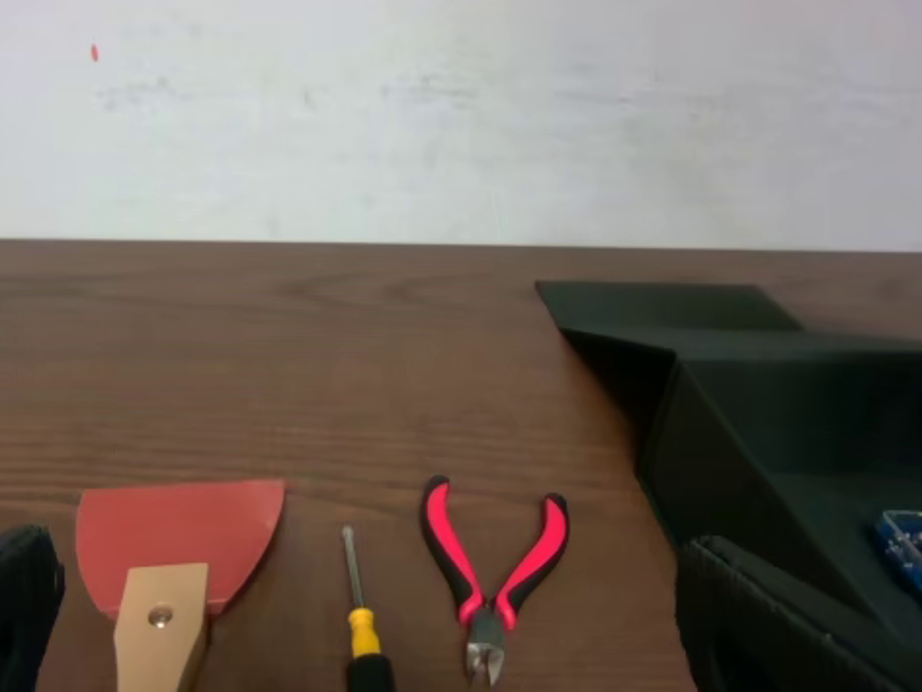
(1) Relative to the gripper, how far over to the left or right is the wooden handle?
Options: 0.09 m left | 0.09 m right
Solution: 0.09 m left
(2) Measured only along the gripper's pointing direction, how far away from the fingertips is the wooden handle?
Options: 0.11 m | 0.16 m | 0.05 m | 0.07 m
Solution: 0.11 m
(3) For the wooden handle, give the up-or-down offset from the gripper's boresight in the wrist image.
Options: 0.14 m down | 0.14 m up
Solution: 0.14 m down
